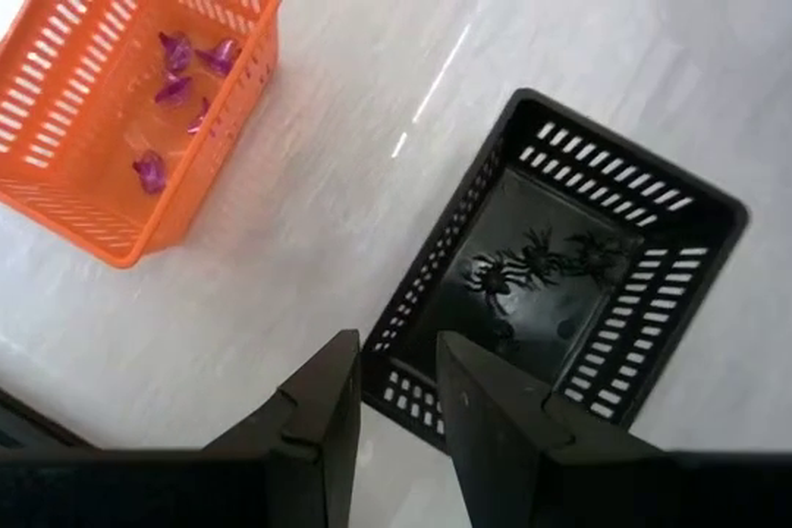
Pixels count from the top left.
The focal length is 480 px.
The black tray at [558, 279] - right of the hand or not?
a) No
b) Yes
b)
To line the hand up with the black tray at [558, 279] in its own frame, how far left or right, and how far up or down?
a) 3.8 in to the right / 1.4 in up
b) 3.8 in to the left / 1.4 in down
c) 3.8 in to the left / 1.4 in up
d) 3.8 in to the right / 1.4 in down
d)
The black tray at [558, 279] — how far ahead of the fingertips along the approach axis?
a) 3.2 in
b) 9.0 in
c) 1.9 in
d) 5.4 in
d)
